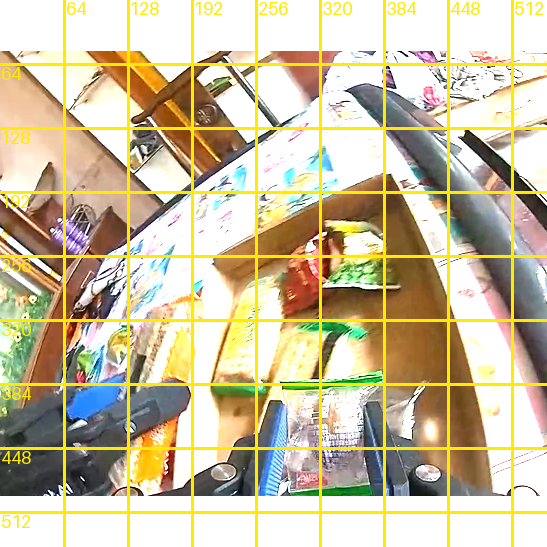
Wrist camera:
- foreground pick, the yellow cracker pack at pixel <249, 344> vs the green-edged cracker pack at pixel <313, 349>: the green-edged cracker pack
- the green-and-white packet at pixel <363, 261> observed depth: 9.1 in
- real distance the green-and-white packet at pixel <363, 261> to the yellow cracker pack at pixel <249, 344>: 4.3 in
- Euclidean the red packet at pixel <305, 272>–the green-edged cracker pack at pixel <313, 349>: 2.6 in
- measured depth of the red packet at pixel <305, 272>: 9.9 in
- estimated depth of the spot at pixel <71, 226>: 59.9 in
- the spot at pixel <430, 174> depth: 11.1 in
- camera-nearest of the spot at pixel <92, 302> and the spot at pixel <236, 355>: the spot at pixel <236, 355>
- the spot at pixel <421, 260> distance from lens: 8.7 in
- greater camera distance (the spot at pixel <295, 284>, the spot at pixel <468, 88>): the spot at pixel <468, 88>
